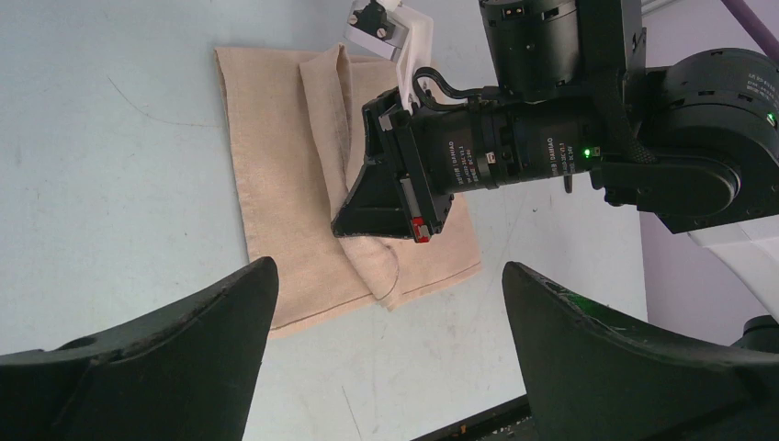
For alignment with the cloth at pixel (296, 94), the direction of travel is left.
Depth-wise, along the approach, the cloth lies in front of the fingers by 9.5 inches.
